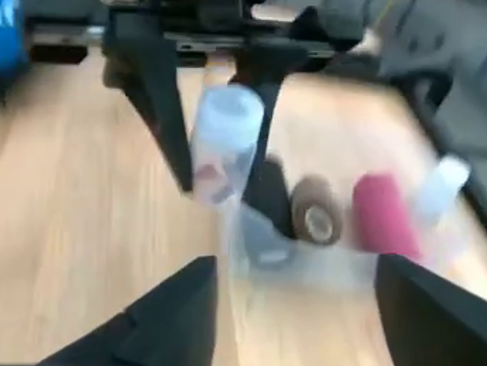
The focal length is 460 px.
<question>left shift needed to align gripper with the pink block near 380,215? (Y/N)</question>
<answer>N</answer>
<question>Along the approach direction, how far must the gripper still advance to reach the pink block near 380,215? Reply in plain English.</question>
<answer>In the pointing direction, the distance still to close between the jaws and the pink block near 380,215 is 27.3 centimetres.</answer>
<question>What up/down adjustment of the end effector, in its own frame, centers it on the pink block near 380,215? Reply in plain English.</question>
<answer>The up/down offset of the pink block near 380,215 from the tool axis, in the gripper's own frame, is 10.3 centimetres down.</answer>
